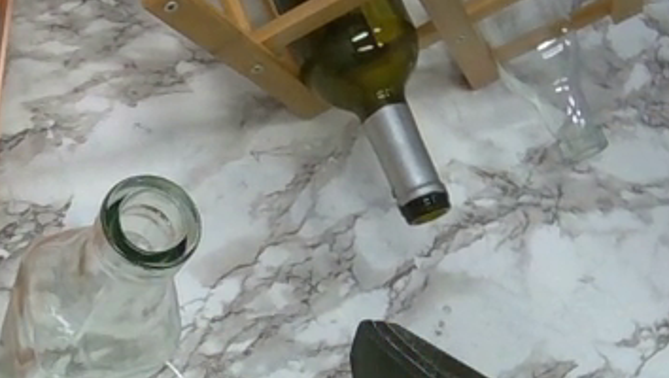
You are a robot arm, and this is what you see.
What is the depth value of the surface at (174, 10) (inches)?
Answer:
15.3 inches
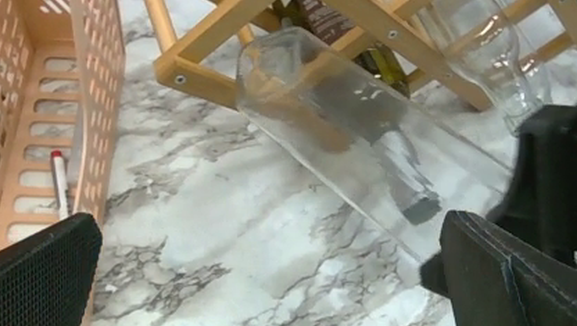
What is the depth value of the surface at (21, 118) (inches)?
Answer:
20.5 inches
